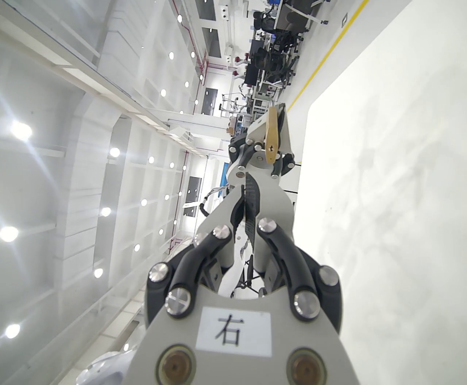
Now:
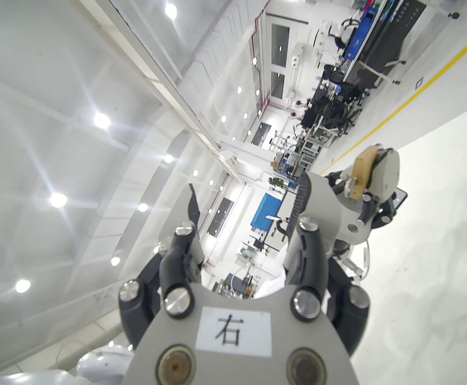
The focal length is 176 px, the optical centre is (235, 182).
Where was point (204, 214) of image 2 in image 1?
[175, 198]
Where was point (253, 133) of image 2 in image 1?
[200, 102]
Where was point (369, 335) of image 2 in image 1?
hidden
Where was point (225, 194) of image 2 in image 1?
[190, 172]
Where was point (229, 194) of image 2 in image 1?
[194, 171]
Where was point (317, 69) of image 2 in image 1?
[247, 18]
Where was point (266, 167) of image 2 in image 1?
[223, 134]
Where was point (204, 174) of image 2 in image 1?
[161, 158]
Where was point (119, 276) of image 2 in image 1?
[109, 284]
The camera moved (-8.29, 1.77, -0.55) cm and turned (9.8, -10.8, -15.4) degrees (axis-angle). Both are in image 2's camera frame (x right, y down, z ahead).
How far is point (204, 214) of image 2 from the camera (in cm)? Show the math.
Match in image 1: (175, 198)
Lens distortion: small
Corrected for the turn = (175, 198) rotated by (-9.8, 10.8, 15.4) degrees = (203, 215)
Shift in x = 203 - 204 = -1 px, too small to triangulate
Depth: about 720.3 cm
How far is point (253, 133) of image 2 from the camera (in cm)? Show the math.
Match in image 1: (200, 102)
Lens distortion: small
Corrected for the turn = (200, 102) rotated by (-9.8, 10.8, 15.4) degrees = (251, 135)
Shift in x = 251 - 253 = -2 px, too small to triangulate
Depth: about 770.2 cm
